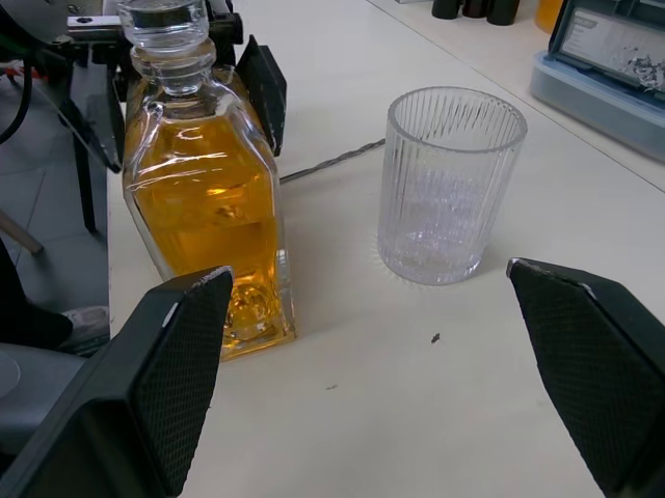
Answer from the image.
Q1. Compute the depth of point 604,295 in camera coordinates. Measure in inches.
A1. The depth is 2.9 inches.

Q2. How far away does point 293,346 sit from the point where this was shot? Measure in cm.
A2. Close to 21.6 centimetres.

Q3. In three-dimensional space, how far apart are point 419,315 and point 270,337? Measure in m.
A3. Approximately 0.084 metres.

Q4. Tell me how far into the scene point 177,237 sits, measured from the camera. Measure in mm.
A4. Estimated at 151 millimetres.

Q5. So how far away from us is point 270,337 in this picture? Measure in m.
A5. 0.206 metres from the camera.

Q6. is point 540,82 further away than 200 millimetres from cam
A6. Yes.

